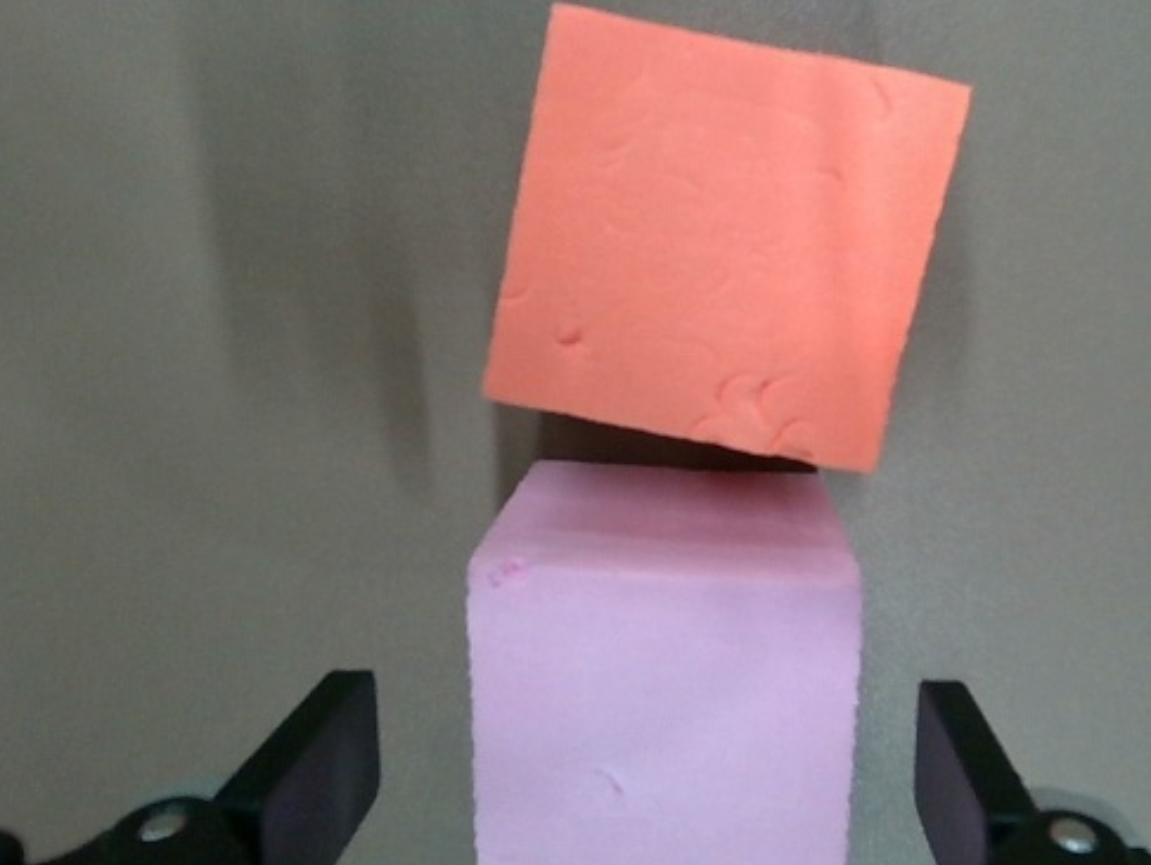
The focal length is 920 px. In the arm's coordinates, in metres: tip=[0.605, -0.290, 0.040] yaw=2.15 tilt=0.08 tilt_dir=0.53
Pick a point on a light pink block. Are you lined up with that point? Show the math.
Light pink block: pixel (664, 617)
Spot straight below the gripper: (648, 727)
Offset right in the image ≈ 0.004 m
Offset up in the image ≈ 0.028 m
Image right, in the arm's axes = (cos(yaw), sin(yaw)) = (cos(2.15), sin(2.15)) = (-0.547, 0.837)
Image up, in the arm's axes = (-sin(yaw), cos(yaw)) = (-0.837, -0.547)
Move = offset right × image right + offset up × image up = 0.004 × (-0.547, 0.837) + 0.028 × (-0.837, -0.547) = (-0.026, -0.012) m
Target = tip + move = (0.605, -0.290) + (-0.026, -0.012) = (0.579, -0.302) m
Length of the move = √((-0.026)² + (-0.012)²) = 0.029 m
Lined up (within 0.02 m)? 0.029 ≥ 0.02, so no
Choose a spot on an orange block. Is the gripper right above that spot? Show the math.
Orange block: pixel (728, 209)
Spot straight below the gripper: (648, 727)
Offset right in the image ≈ 0.015 m
Offset up in the image ≈ 0.091 m
Image right, in the arm's axes = (cos(yaw), sin(yaw)) = (cos(2.15), sin(2.15)) = (-0.547, 0.837)
Image up, in the arm's axes = (-sin(yaw), cos(yaw)) = (-0.837, -0.547)
Move = offset right × image right + offset up × image up = 0.015 × (-0.547, 0.837) + 0.091 × (-0.837, -0.547) = (-0.084, -0.037) m
Target = tip + move = (0.605, -0.290) + (-0.084, -0.037) = (0.521, -0.327) m
Length of the move = √((-0.084)² + (-0.037)²) = 0.092 m
Lined up (within 0.02 m)? 0.092 ≥ 0.02, so no
